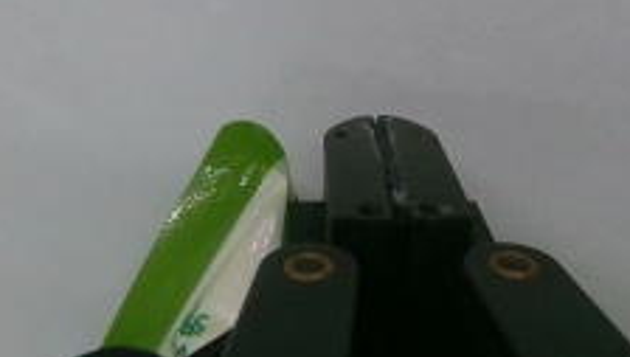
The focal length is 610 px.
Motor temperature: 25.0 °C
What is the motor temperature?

The motor temperature is 25.0 °C.

Need the farther of the spot at <215, 229> and point <381, 18> from the camera.

point <381, 18>

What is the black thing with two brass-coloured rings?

A robot gripper

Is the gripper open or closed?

The gripper is closed.

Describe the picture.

A black gripper with its fingers together is seen over a plain pale grey surface, beside a shiny green and white object with some green printing.

